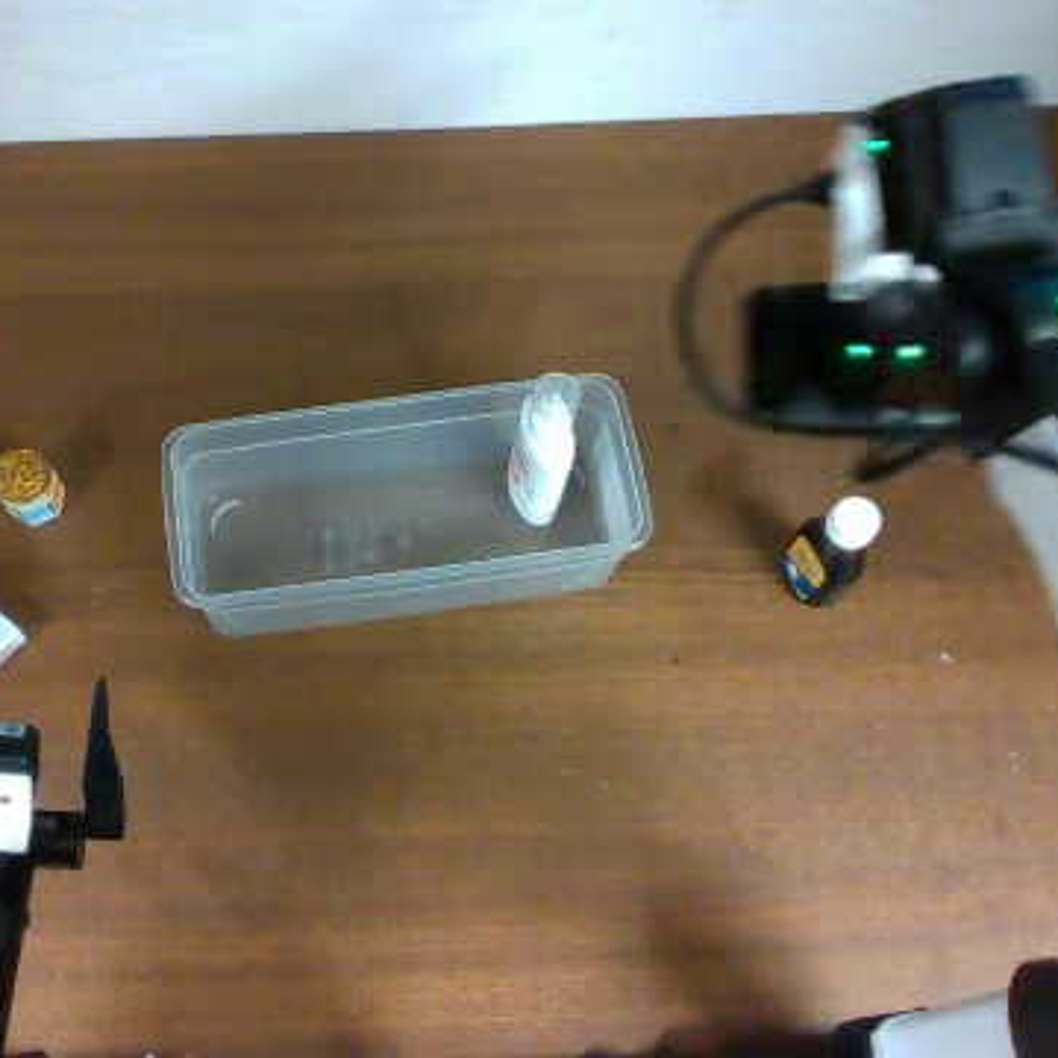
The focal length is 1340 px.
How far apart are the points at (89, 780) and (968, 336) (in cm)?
47.7
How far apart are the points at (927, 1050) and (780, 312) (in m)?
0.353
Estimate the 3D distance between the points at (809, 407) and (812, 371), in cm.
1.7
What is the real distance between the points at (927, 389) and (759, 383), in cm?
16.6
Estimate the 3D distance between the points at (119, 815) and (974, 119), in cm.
52.7
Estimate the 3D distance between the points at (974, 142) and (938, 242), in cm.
3.8
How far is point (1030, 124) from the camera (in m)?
0.504
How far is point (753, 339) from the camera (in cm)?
65.2
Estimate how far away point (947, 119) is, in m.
0.501
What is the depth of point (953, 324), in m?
0.463
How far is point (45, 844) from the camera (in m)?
0.702
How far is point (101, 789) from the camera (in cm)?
70.5
